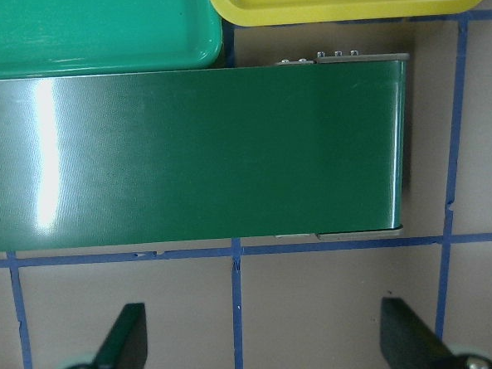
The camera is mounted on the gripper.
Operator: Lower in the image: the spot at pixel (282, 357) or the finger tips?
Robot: In the image, the spot at pixel (282, 357) appears lower than the finger tips.
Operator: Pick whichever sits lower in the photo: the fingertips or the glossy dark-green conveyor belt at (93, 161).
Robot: The fingertips are lower in the photo.
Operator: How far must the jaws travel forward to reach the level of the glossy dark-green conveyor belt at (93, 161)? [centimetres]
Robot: I'd say 17.9 centimetres.
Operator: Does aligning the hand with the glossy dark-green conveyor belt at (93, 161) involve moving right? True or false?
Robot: False.
